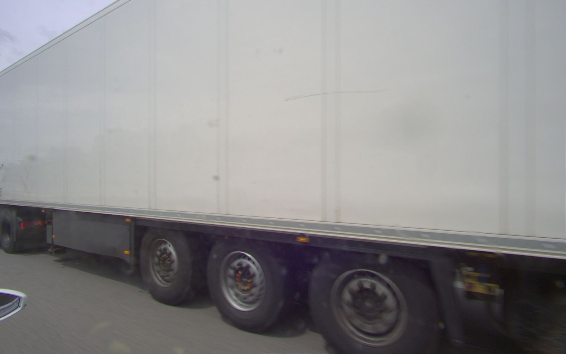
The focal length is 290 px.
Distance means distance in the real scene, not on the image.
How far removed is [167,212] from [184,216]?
31cm

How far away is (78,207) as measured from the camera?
15.7ft

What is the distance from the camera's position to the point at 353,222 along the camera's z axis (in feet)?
7.43

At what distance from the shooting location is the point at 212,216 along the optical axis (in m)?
3.10

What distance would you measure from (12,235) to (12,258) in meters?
0.61

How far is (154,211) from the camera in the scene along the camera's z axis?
367cm

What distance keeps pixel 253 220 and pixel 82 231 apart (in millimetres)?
3538

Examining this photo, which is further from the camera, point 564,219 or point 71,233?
point 71,233

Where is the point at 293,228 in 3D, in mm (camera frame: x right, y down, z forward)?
(88, 387, 2549)

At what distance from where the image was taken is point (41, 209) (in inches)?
240

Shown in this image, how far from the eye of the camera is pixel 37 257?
19.6 ft

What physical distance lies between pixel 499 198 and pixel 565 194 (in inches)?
12.1

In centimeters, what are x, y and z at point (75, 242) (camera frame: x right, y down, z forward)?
(-378, 105, 525)

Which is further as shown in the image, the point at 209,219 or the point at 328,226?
the point at 209,219

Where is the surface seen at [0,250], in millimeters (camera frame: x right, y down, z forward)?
(-6735, 1548, 6892)

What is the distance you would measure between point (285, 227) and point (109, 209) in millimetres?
3075

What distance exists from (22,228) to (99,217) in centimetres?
328

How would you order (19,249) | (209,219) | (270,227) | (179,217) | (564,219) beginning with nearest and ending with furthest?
(564,219)
(270,227)
(209,219)
(179,217)
(19,249)

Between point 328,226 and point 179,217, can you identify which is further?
point 179,217

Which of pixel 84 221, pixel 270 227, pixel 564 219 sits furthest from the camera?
pixel 84 221

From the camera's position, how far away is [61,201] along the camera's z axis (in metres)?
5.01

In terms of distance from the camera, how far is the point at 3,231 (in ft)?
22.2

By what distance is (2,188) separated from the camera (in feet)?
21.9
